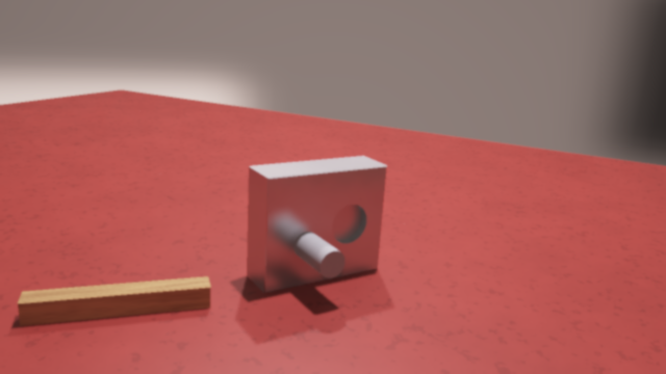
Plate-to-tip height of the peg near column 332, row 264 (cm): 3.3
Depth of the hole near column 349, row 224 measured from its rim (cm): 0.7
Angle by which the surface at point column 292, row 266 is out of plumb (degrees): 0
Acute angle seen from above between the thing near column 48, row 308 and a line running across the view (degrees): 18
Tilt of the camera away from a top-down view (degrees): 73
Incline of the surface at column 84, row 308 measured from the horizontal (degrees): 90
